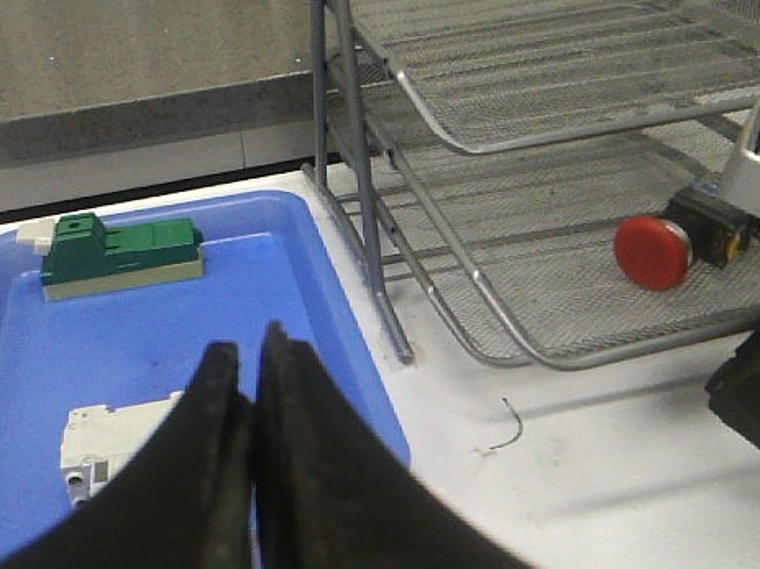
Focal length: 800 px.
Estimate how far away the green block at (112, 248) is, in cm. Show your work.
Physical size: about 11.4 cm
Edge pixels: (45, 259), (201, 235)
Size in pixels = sqrt((201 - 45)^2 + (259 - 235)^2) = 158 px
Distance = focal length * physical size / size in pixels = 800 * 11.4 / 158 = 57.7 cm
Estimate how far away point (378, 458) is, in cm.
8.5
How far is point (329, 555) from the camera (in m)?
0.07
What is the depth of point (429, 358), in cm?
50.7
